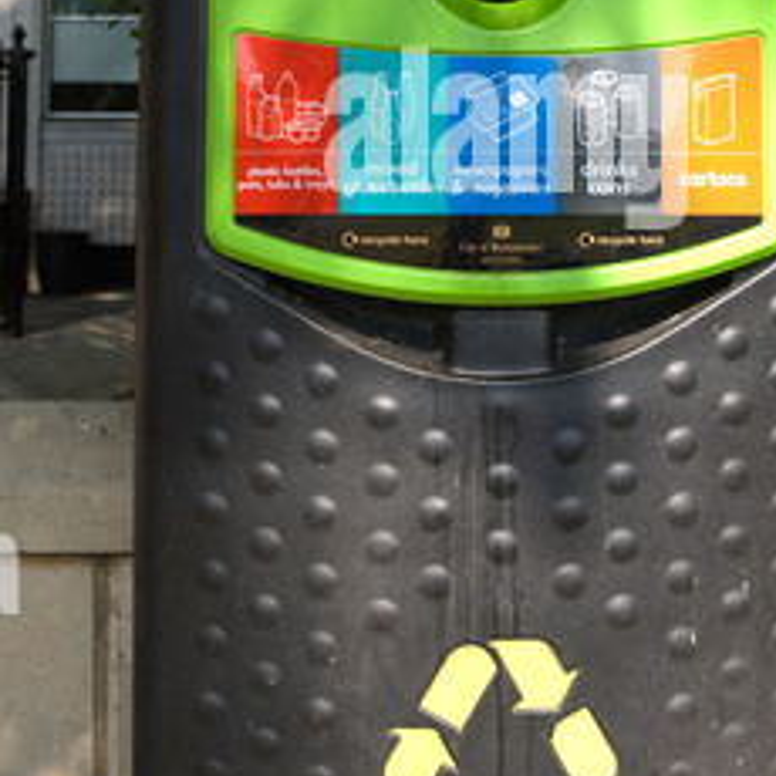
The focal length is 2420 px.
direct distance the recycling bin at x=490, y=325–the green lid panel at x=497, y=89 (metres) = 0.19
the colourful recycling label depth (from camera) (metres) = 1.94
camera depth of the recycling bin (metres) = 1.94
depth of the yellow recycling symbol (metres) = 1.92
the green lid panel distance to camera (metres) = 1.93
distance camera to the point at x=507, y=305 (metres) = 1.93
